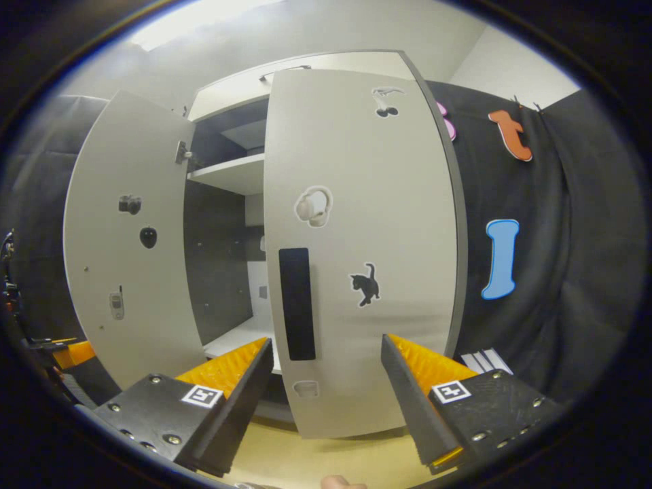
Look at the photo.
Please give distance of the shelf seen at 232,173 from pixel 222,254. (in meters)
0.248
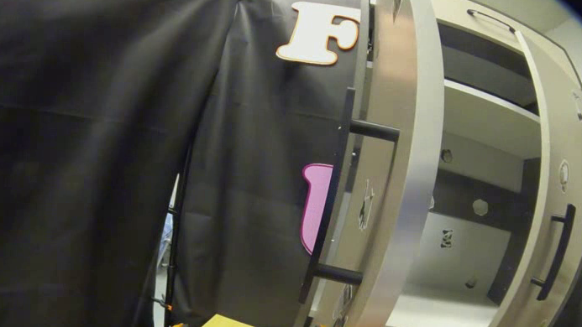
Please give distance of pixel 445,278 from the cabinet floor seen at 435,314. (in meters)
0.205
